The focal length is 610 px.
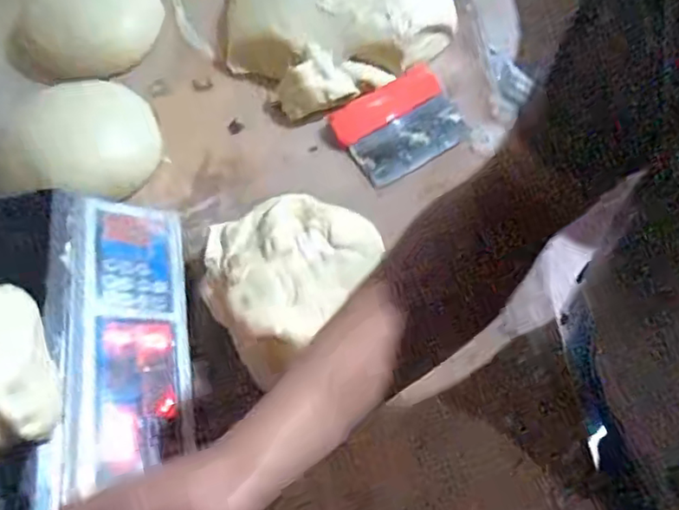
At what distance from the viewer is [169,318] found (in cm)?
61.3

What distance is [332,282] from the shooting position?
1.960 ft

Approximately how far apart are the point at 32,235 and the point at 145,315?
0.401 ft

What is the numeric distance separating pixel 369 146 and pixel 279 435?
1.541 ft

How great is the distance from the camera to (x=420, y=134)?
71.4 cm

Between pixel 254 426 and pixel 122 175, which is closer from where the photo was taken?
pixel 254 426

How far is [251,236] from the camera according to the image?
607mm

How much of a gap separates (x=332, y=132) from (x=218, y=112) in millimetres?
151

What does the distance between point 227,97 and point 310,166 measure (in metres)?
0.15

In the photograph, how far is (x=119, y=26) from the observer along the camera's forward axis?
0.84 m

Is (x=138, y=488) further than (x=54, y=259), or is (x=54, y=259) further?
(x=54, y=259)

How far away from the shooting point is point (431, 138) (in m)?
0.71

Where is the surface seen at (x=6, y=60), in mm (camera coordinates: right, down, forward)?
(-447, -262, 850)

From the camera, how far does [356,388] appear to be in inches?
12.66

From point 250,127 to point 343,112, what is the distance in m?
0.12

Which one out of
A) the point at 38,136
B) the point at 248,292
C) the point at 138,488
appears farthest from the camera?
the point at 38,136

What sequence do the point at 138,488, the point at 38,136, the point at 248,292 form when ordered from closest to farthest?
the point at 138,488, the point at 248,292, the point at 38,136

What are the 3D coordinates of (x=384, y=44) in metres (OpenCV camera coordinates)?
(0.053, -0.248, 0.718)

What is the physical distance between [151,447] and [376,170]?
37.4cm

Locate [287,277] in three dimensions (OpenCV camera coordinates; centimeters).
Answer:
(-4.9, 2.2, 58.6)

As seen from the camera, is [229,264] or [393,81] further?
[393,81]

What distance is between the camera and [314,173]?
720 mm

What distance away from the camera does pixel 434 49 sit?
2.457 ft
